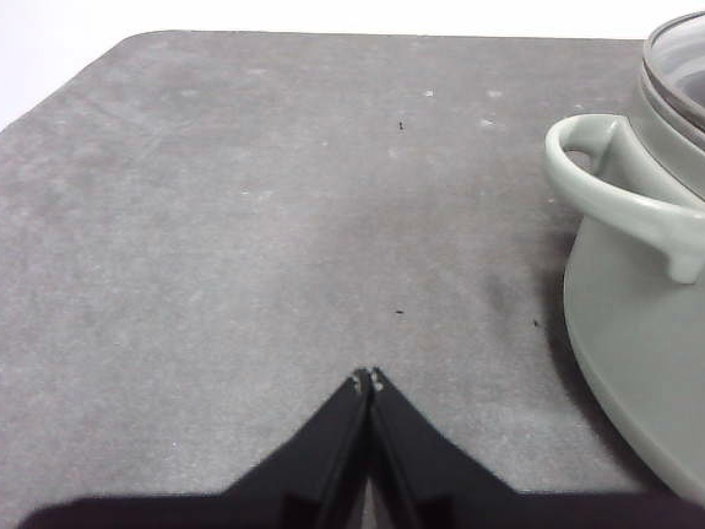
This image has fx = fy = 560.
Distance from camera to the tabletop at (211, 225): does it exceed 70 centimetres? no
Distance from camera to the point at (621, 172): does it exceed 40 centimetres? no
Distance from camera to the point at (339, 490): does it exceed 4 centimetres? yes
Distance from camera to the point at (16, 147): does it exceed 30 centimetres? yes
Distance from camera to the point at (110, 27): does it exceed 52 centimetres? yes
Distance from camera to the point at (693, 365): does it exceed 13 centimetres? yes
